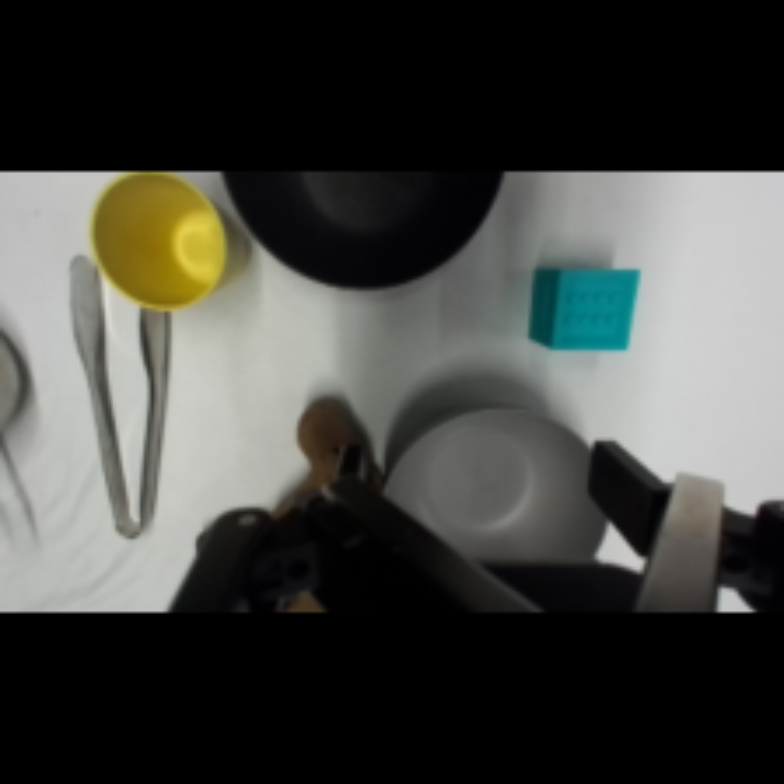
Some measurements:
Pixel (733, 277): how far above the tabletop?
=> Around 0.000 m.
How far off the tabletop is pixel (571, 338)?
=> Around 0.050 m.
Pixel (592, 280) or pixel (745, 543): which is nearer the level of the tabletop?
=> Pixel (592, 280).
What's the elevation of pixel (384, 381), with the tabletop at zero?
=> Around 0.000 m.
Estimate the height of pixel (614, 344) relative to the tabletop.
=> Around 0.049 m.
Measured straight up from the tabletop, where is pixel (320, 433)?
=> Around 0.043 m.
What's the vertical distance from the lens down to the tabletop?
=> Around 0.344 m.
